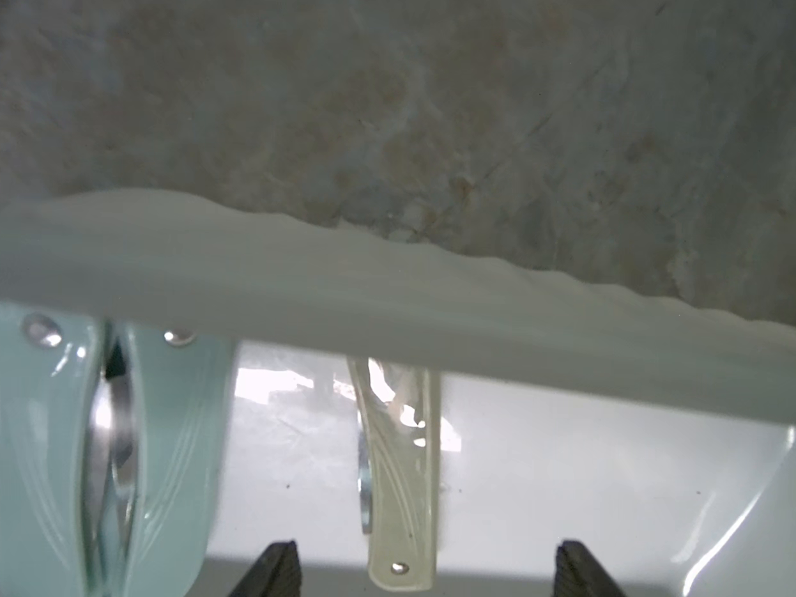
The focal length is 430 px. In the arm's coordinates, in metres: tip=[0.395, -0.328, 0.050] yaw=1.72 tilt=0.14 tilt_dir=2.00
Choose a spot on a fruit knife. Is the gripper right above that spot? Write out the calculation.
Fruit knife: pixel (405, 479)
Where the gripper would land: (407, 453)
Gap right in the picture ≈ 0.000 m
Gap up in the picture ≈ -0.009 m
Picture right, in the arm's axes = (cos(yaw), sin(yaw)) = (cos(1.72), sin(1.72)) = (-0.149, 0.989)
Picture up, in the arm's axes = (-sin(yaw), cos(yaw)) = (-0.989, -0.149)
Move = gap right × picture right + gap up × picture up = 0.000 × (-0.149, 0.989) + (-0.009) × (-0.989, -0.149) = (0.009, 0.001) m
Goal = tip + move = (0.395, -0.328) + (0.009, 0.001) = (0.404, -0.327) m
Length of the move = √(0.009² + 0.001²) = 0.009 m
Lined up (within 0.02 m)? 0.009 < 0.02, so yes
